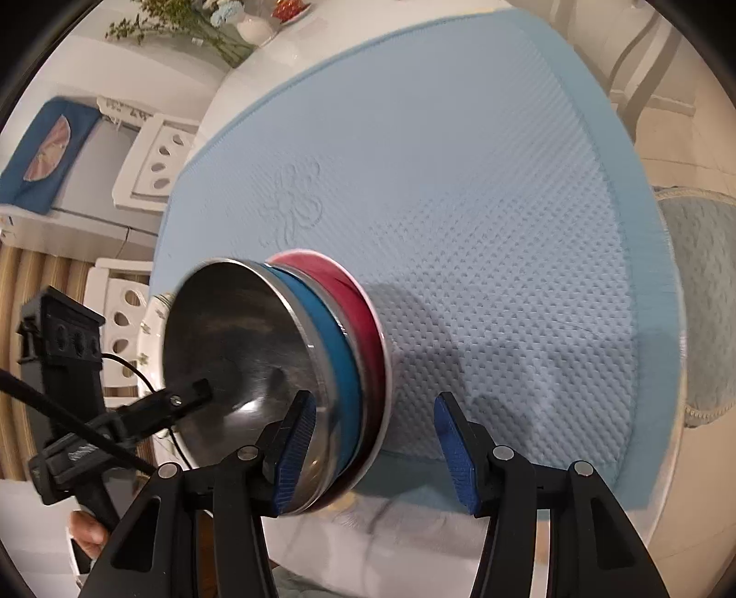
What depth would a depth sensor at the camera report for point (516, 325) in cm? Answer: 14.2 centimetres
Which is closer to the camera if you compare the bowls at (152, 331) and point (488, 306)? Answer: point (488, 306)
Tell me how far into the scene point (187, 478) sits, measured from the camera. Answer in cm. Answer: 6.3 centimetres
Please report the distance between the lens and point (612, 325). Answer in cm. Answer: 11.2 centimetres
